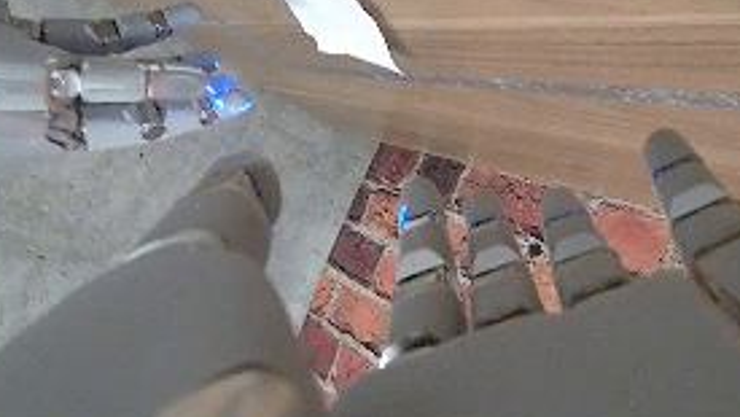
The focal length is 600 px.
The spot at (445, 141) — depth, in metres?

0.706 m from the camera.

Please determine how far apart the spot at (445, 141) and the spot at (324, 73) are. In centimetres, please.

16.2 cm or so.

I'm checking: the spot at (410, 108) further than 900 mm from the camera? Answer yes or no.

no

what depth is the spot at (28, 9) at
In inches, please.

Close to 29.2 in.

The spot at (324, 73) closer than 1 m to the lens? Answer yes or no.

yes

